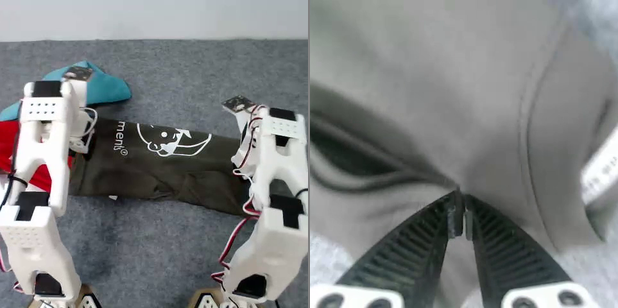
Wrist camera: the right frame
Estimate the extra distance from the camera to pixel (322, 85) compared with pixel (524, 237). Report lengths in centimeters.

approximately 2 centimeters

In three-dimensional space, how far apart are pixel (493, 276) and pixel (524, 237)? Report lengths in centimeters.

approximately 2 centimeters

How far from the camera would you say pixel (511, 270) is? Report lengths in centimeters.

approximately 9 centimeters

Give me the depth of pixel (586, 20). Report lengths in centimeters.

approximately 10 centimeters

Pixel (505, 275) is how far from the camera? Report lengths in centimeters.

approximately 8 centimeters

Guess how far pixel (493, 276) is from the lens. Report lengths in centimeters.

approximately 8 centimeters

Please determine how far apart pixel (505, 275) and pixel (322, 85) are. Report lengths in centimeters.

approximately 10 centimeters

